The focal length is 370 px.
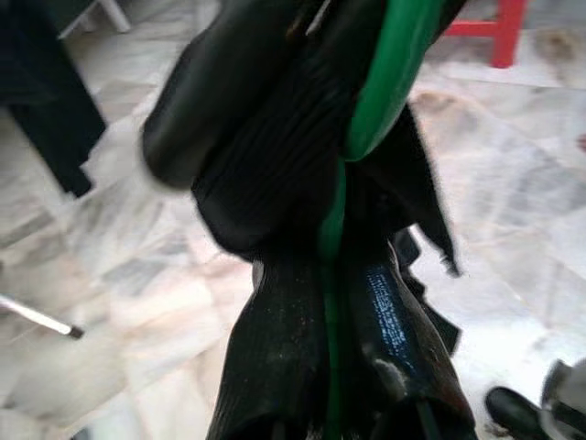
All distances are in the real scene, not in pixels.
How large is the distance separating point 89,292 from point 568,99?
139.1cm

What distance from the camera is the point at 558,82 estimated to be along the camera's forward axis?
3.344ft

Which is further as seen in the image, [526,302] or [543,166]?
[543,166]

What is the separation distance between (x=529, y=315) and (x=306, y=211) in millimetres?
849

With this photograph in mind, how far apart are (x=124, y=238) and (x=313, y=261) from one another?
1.080 m

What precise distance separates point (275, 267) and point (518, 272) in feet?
2.912

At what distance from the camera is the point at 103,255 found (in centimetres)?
101.9

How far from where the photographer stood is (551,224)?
843 millimetres

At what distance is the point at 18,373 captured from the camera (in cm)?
89.7

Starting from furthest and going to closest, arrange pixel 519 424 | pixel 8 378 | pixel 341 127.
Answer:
pixel 8 378 > pixel 519 424 > pixel 341 127

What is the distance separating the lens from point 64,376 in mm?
875

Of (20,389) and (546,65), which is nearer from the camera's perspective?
(20,389)

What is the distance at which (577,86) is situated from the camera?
1001 millimetres

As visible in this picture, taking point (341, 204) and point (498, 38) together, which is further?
point (498, 38)

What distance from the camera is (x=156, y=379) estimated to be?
839mm

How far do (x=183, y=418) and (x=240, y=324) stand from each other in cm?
86.9

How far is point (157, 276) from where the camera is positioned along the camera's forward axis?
3.147 ft

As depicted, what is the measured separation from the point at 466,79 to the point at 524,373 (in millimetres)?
825

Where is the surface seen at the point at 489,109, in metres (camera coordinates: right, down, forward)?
(0.544, -0.317, 1.024)

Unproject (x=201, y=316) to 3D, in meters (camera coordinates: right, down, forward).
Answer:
(-0.228, 0.229, 0.889)

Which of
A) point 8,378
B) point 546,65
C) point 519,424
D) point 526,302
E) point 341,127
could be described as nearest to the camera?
point 341,127

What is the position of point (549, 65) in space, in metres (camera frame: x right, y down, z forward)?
(0.738, -0.456, 1.055)

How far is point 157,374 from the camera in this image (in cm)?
84.3
